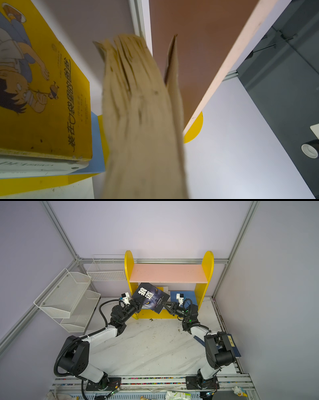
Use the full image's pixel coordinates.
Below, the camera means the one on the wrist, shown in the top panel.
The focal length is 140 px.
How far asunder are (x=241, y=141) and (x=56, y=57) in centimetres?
83.9

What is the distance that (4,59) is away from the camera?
0.326ft

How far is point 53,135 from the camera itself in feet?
0.440

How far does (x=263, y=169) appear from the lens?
68.9cm

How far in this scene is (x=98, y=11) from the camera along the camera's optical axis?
1.027 ft

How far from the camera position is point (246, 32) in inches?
3.32

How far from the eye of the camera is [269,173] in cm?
68.5

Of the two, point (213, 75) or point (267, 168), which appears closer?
point (213, 75)

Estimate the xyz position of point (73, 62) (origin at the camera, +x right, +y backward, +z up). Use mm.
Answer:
(-144, -216, 57)

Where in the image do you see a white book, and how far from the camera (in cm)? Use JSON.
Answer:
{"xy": [10, 164], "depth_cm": 12.6}

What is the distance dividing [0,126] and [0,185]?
0.298 metres

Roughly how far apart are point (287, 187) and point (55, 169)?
36.32 inches

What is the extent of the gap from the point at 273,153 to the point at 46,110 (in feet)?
3.065

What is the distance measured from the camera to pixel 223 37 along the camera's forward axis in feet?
0.322

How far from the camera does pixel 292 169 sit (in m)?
0.693

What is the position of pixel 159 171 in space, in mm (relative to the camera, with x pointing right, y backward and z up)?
(0, -68, -34)

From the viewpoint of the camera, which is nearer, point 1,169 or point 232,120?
point 1,169

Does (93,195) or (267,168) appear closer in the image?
(93,195)
